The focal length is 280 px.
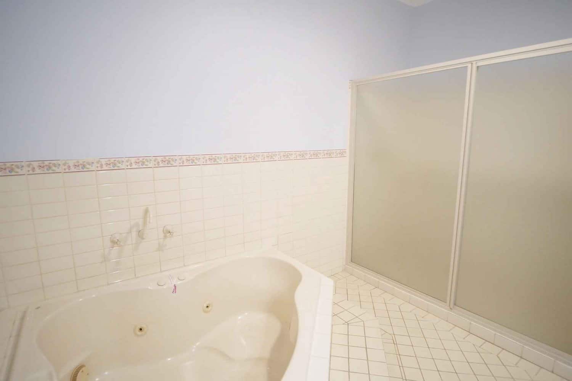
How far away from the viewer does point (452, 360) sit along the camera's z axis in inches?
64.3

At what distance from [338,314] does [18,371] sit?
157 centimetres

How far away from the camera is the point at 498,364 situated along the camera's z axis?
5.29 ft

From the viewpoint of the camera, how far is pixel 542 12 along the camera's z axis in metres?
2.05

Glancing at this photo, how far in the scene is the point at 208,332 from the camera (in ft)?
5.65

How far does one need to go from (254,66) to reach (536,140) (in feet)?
5.68

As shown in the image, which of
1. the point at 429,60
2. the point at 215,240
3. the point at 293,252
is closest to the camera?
the point at 215,240

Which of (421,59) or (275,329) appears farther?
(421,59)

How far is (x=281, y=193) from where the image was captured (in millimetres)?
2131

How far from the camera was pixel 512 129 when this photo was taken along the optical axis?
63.6 inches

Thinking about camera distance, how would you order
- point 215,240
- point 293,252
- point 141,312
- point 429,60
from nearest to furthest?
point 141,312
point 215,240
point 293,252
point 429,60

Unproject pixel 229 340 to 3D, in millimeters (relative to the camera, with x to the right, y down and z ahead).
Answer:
(-349, 922, 1705)

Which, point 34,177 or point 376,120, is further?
point 376,120

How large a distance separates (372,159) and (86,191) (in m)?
2.03

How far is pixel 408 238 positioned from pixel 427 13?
2.23 m

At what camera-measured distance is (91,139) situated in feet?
4.57

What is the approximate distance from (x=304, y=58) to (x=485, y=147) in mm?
1380

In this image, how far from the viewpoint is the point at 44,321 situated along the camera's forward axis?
48.5 inches

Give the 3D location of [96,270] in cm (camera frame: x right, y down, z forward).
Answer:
(-101, 43, 147)

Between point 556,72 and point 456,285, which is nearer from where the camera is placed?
point 556,72

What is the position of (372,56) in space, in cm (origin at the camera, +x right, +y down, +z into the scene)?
(81, -125, 258)

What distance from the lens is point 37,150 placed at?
1.28 meters

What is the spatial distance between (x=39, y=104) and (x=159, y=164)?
0.57 metres
